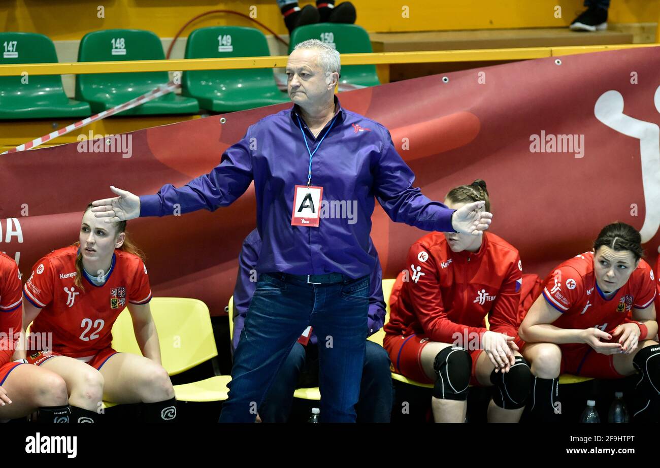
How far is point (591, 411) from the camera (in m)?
3.70
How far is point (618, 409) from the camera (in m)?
3.71
